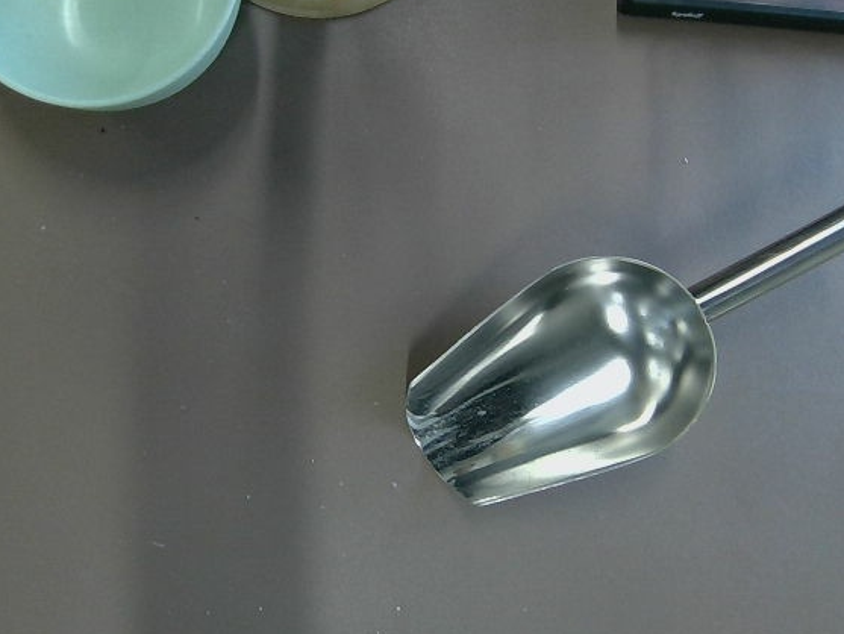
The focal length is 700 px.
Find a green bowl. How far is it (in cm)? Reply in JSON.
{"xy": [88, 8], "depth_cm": 34.7}
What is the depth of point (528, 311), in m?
0.328
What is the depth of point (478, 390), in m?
0.338
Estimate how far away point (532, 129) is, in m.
0.361
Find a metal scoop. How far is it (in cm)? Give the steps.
Position in the image: (567, 378)
Edge pixels: (628, 258), (685, 430)
Size in the image = √((685 − 628)² + (430 − 258)²) = 181 px
True size ≈ 8.3 cm
Distance = focal length × true size / size in the image = 700 × 8.3 / 181 = 32.1 cm
